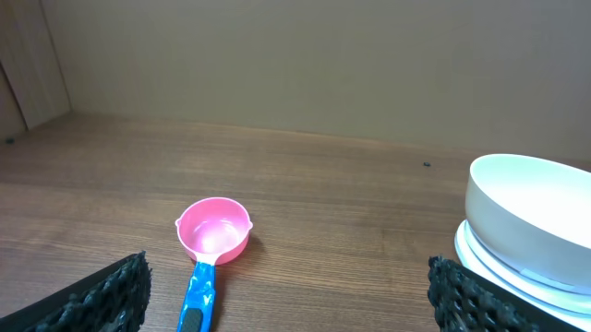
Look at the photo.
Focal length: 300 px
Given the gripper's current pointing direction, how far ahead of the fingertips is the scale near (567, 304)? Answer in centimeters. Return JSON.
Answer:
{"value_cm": 10.9}
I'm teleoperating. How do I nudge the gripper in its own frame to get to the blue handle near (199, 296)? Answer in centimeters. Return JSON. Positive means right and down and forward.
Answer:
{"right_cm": -8.1, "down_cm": 13.7, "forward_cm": 10.7}
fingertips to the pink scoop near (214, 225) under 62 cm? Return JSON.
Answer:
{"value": true}
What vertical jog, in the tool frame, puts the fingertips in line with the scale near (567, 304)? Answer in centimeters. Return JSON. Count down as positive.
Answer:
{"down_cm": 14.9}
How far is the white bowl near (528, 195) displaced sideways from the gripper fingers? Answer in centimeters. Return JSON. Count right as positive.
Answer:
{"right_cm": 28.0}
